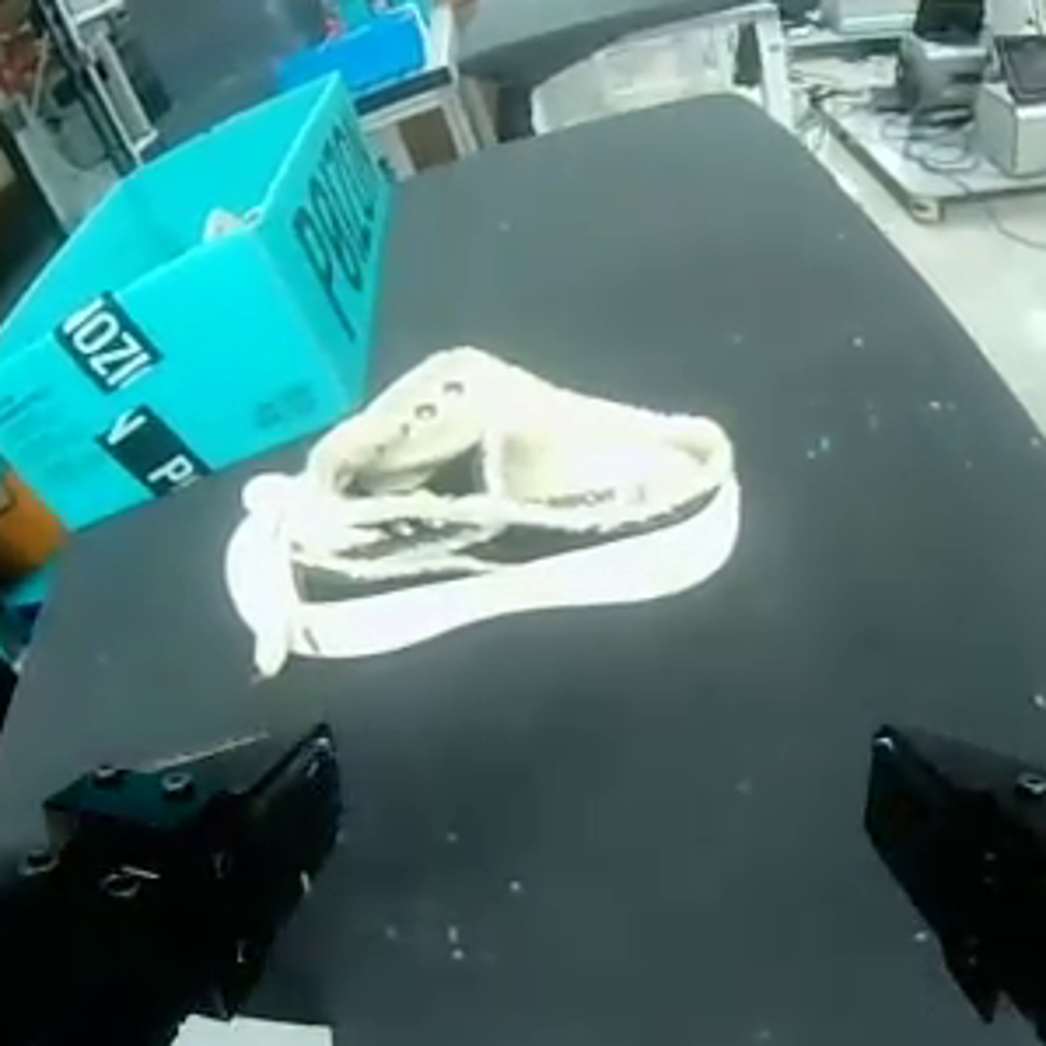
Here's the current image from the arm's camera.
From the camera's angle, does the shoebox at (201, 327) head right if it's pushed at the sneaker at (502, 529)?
yes
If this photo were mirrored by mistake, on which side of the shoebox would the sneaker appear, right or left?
left
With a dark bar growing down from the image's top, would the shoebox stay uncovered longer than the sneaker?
no
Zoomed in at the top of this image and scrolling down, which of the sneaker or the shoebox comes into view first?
the shoebox
